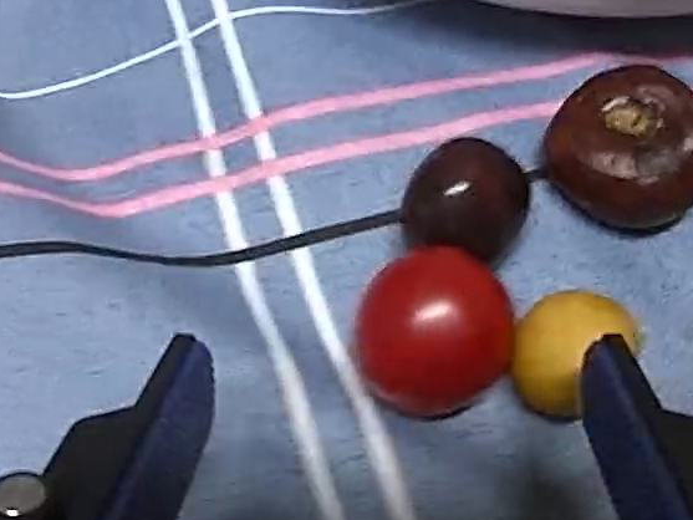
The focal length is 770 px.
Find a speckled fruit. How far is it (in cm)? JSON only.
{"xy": [467, 195], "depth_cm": 15.9}
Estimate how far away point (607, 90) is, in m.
0.182
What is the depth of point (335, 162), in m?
0.189
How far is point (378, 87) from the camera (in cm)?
20.4
